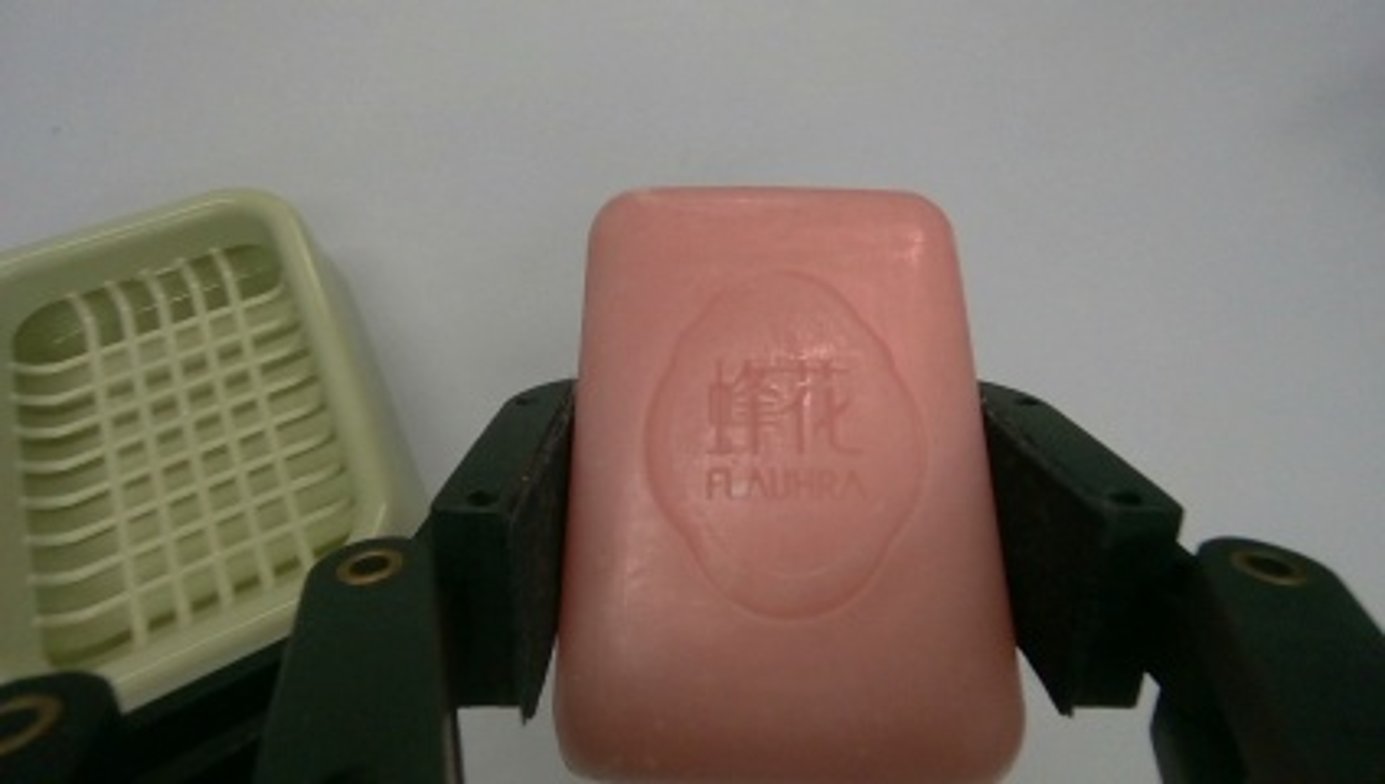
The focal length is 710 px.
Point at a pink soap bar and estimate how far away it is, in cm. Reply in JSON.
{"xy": [785, 641], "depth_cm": 6.8}
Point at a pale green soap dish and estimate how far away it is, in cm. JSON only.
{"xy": [204, 458], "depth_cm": 16.9}
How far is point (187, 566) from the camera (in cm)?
15.6
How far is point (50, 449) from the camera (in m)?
0.17
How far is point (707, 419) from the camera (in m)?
0.07
